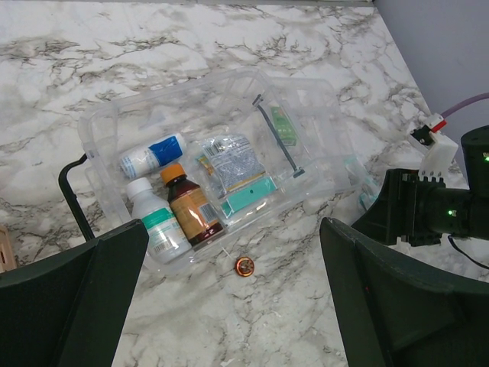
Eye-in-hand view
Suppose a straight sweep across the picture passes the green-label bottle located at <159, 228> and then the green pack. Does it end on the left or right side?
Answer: right
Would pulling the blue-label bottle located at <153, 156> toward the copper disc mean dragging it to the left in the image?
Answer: no
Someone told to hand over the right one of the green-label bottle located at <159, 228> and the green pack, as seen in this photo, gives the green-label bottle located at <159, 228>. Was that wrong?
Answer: yes
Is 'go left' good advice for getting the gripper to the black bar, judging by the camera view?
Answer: no
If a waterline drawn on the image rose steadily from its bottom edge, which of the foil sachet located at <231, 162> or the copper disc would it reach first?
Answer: the copper disc
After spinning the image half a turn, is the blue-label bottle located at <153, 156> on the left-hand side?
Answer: no
